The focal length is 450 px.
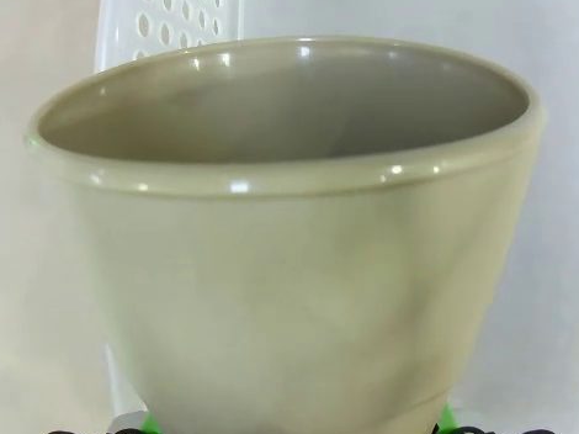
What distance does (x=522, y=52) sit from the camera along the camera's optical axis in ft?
0.515

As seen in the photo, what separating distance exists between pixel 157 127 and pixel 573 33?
0.168 metres

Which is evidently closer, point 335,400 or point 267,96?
point 335,400

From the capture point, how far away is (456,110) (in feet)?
0.301

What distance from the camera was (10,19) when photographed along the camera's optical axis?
0.693 ft

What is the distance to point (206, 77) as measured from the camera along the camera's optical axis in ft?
0.348

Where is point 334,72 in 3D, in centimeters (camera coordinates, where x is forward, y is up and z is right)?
(10.7, 3.6, 1.1)

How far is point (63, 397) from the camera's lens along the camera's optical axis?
22.2cm

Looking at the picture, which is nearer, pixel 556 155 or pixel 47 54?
pixel 556 155

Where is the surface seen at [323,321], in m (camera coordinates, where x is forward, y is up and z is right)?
(0.052, -0.012, 0.004)

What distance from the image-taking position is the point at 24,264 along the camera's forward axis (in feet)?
0.720

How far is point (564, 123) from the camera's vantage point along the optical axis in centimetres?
15.5

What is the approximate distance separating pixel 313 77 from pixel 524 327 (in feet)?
0.441

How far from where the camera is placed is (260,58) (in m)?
0.108

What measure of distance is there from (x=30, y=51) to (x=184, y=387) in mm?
227

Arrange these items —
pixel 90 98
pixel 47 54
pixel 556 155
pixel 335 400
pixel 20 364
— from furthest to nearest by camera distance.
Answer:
pixel 20 364 > pixel 47 54 > pixel 556 155 > pixel 90 98 > pixel 335 400

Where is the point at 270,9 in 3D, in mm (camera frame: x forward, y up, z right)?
(179, 89, -8)

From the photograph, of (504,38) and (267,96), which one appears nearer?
(267,96)

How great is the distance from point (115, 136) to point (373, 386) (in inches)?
2.90

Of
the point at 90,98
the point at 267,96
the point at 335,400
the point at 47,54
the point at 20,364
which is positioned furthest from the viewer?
the point at 20,364

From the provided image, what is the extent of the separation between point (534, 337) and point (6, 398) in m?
0.306

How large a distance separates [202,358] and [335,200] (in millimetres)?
30

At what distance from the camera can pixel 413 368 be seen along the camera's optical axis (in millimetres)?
63
